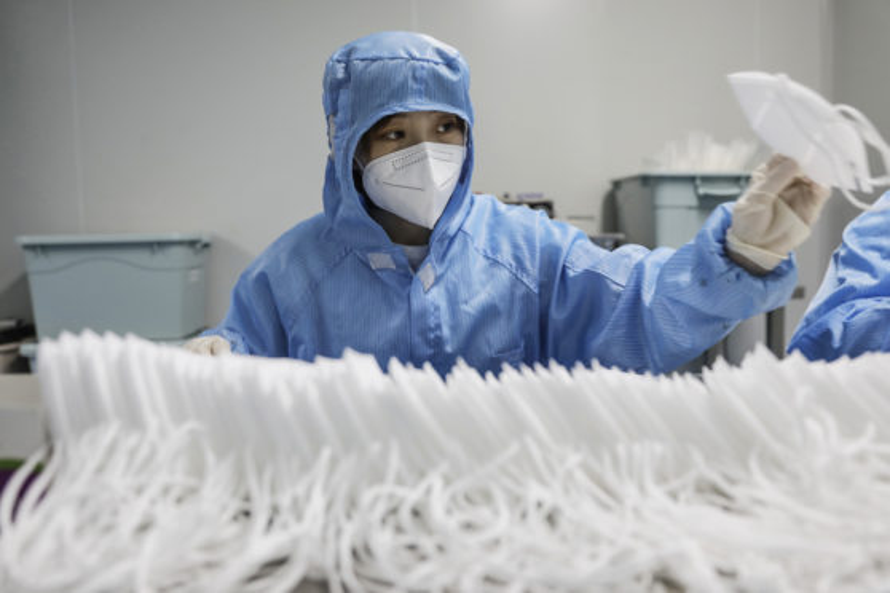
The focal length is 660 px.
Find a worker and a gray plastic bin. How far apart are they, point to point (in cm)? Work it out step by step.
Worker: pixel (485, 247), depth ≈ 105.4 cm
Gray plastic bin: pixel (117, 282), depth ≈ 177.1 cm
Offset across the image ≈ 94.6 cm
Depth offset = 177.1 - 105.4 = 71.7 cm
Straight-line distance = √(offset across the image² + depth offset²) = √(94.6² + 71.7²) = 118.7 cm
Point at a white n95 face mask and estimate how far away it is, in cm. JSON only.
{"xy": [415, 180], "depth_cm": 99.7}
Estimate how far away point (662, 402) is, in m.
0.561
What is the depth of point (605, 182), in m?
2.163
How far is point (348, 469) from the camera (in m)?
0.534
